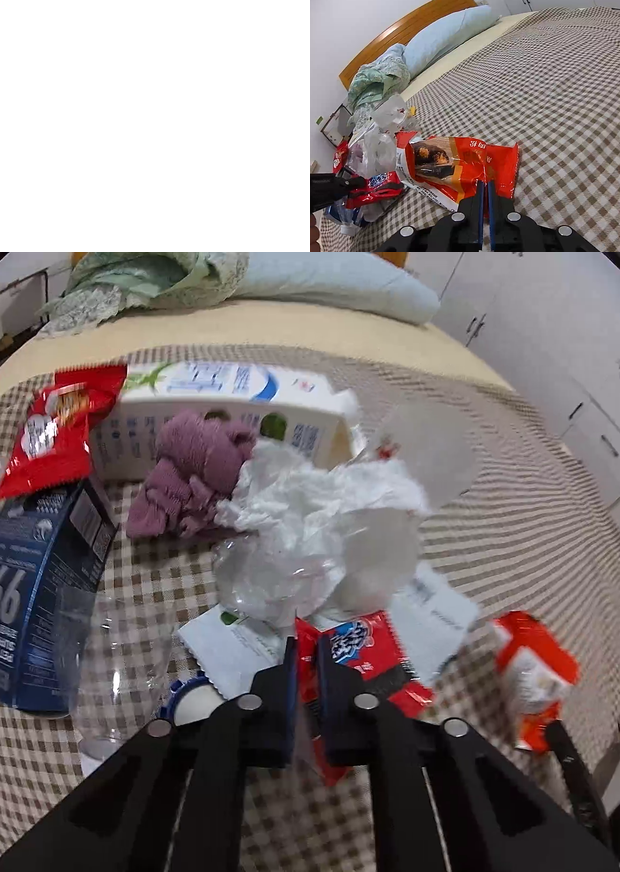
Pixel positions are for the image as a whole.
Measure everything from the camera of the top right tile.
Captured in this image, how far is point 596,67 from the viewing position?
19.3 centimetres

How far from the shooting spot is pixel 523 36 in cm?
50.7

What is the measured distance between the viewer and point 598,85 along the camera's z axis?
16.5 centimetres

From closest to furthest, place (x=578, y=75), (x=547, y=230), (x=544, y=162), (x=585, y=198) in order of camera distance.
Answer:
(x=547, y=230), (x=585, y=198), (x=544, y=162), (x=578, y=75)

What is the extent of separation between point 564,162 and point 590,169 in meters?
0.026

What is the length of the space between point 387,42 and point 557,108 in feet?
5.967

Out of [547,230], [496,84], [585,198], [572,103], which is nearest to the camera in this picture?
[547,230]

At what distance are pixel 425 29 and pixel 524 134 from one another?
1.315 meters

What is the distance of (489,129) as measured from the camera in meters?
0.219

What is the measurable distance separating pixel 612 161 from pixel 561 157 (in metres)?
0.051

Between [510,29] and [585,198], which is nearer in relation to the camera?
[585,198]

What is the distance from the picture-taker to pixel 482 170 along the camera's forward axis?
13.4 cm

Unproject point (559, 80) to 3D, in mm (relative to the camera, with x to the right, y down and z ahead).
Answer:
(145, -76, 220)

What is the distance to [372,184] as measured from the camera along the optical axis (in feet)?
0.665

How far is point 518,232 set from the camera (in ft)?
0.201

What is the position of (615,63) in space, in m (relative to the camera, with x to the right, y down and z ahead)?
(0.245, -0.117, 0.173)

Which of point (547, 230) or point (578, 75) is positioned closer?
point (547, 230)

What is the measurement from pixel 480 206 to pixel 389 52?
117.1cm

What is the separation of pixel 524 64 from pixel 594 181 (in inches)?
11.66

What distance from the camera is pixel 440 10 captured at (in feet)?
4.832

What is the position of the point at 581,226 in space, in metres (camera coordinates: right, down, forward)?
(0.081, 0.070, 0.078)

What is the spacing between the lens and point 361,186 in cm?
19.3

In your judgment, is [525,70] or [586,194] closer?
[586,194]
